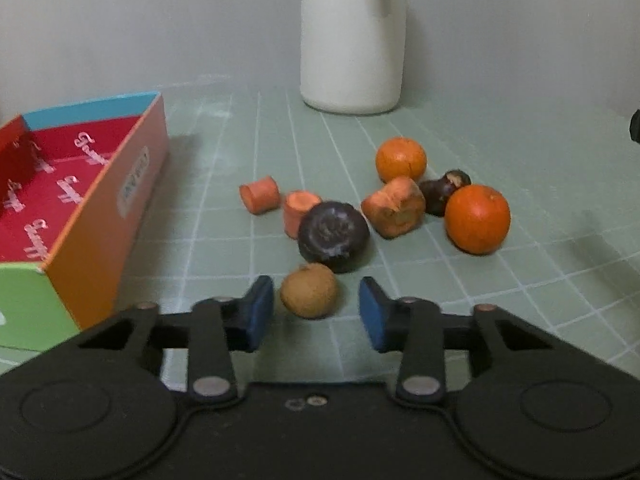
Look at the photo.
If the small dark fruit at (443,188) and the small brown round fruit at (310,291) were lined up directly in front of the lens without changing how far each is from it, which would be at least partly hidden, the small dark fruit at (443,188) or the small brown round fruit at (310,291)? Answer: The small dark fruit
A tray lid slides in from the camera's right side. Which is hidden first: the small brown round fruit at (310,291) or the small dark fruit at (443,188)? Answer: The small dark fruit
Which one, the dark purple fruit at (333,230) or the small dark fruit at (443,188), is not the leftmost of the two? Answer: The small dark fruit
